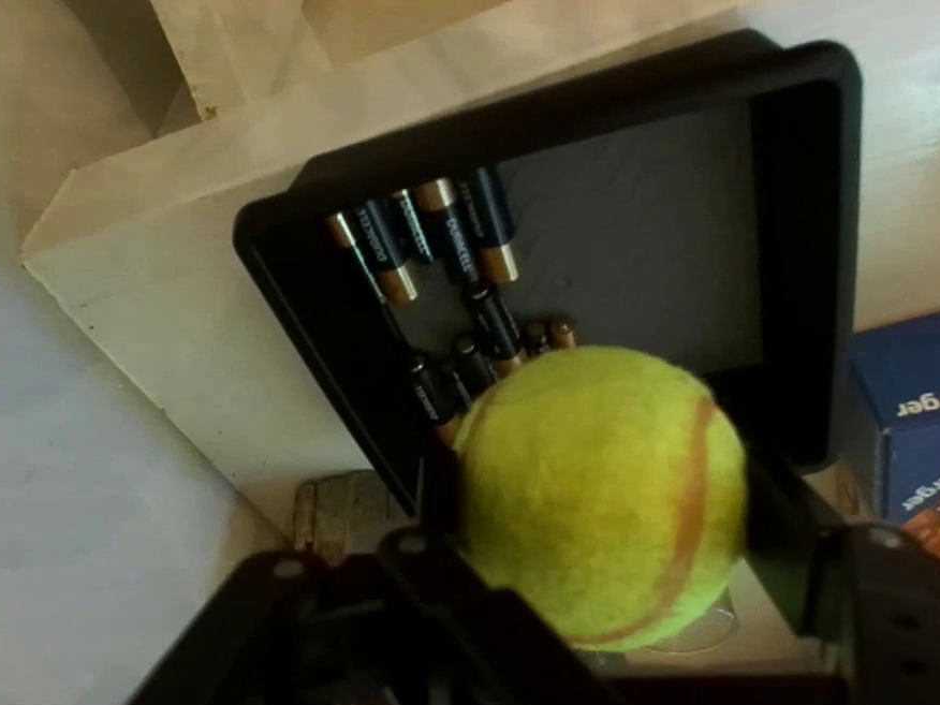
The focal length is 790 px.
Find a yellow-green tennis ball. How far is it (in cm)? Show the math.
Position in the image: (599, 449)
Opposite edges: (593, 347), (611, 650)
Apparent size = sqrt((611 - 593)**2 + (650 - 347)**2) = 304 px
Actual size ~ 6.0 cm
Distance = focal length * actual size / apparent size = 790 * 6.0 / 304 = 15.6 cm
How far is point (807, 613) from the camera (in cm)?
13.4
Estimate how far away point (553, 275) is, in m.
0.274
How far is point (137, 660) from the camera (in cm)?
30.5
